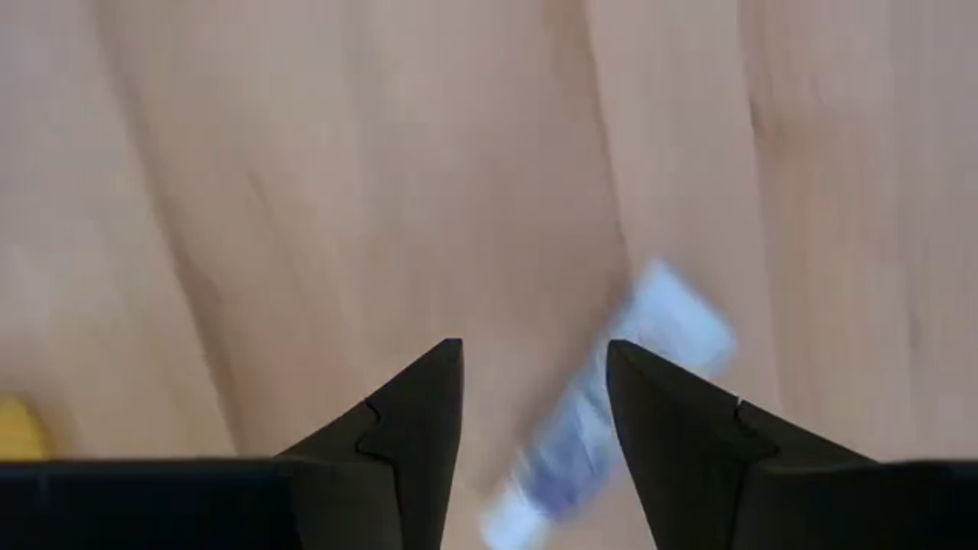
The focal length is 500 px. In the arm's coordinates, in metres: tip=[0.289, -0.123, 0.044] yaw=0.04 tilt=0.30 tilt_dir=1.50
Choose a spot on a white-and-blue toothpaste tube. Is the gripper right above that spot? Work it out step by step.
White-and-blue toothpaste tube: at (586, 428)
Going straight down, the gripper lands at: (520, 332)
Gap right in the image ≈ 0.018 m
Gap up in the image ≈ -0.028 m
Image right, in the arm's axes = (cos(yaw), sin(yaw)) = (cos(0.04), sin(0.04)) = (0.999, 0.040)
Image up, in the arm's axes = (-sin(yaw), cos(yaw)) = (-0.040, 0.999)
Move = gap right × image right + gap up × image up = 0.018 × (0.999, 0.040) + (-0.028) × (-0.040, 0.999) = (0.019, -0.027) m
New position = tip + move = (0.289, -0.123) + (0.019, -0.027) = (0.308, -0.150) m
Length of the move = √(0.019² + (-0.027)²) = 0.033 m
Lined up (within 0.02 m)? 0.033 ≥ 0.02, so no
